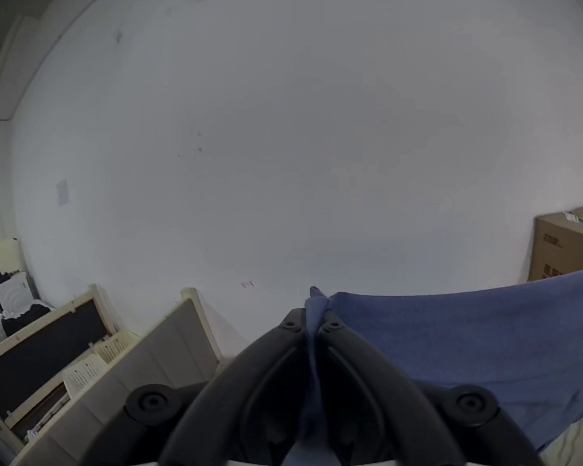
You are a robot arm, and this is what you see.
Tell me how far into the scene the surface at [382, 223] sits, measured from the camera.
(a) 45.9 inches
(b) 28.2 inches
b
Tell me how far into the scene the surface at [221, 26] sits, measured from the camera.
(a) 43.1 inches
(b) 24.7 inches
b
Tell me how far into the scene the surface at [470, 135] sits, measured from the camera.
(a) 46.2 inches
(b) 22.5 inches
b
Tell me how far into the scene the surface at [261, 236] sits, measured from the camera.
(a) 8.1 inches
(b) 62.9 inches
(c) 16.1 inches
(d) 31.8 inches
d
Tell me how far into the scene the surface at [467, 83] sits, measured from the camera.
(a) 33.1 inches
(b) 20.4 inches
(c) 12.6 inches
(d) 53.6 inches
b
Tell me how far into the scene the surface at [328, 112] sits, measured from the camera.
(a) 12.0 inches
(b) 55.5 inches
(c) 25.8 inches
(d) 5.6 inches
c
